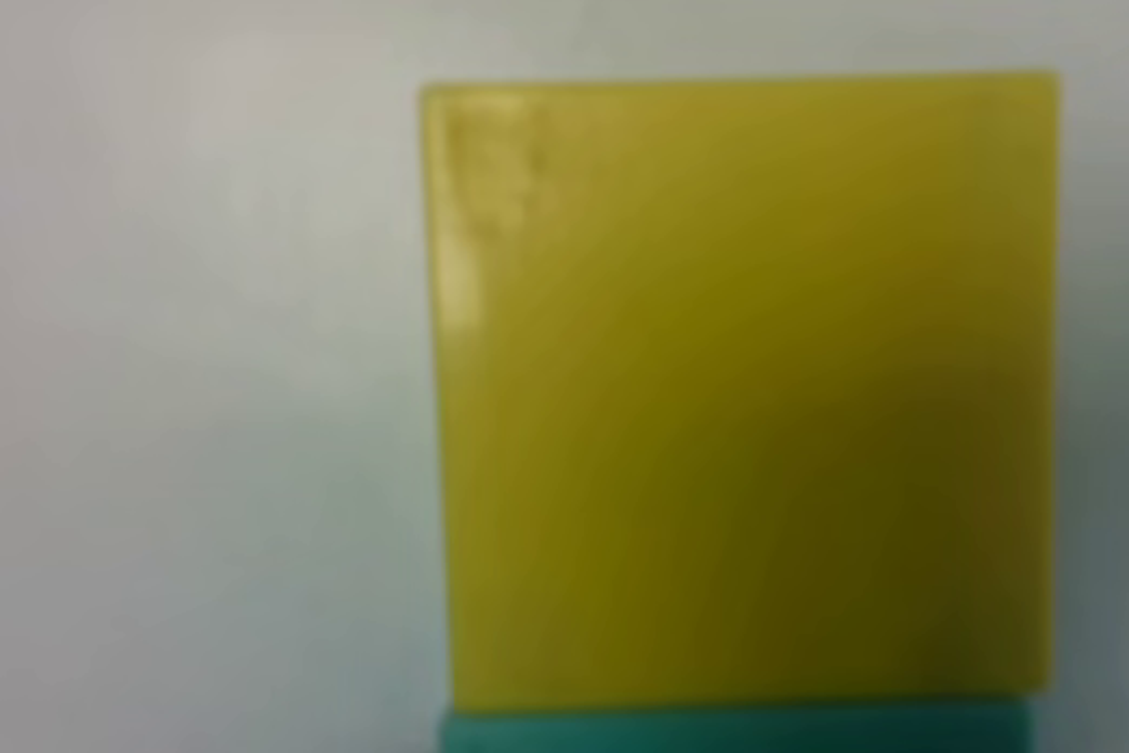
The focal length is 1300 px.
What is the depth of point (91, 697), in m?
0.12
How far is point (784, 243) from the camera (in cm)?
8.8
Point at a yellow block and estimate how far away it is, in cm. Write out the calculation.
Position in the image: (745, 310)
Edge pixels: (739, 83), (754, 701)
Span in pixels = √((754 − 739)² + (701 − 83)²) = 618 px
Actual span ≈ 4.2 cm
Depth = focal length × actual span ÷ span in pixels = 1300 × 4.2 ÷ 618 = 8.8 cm
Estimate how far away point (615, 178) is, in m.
0.09
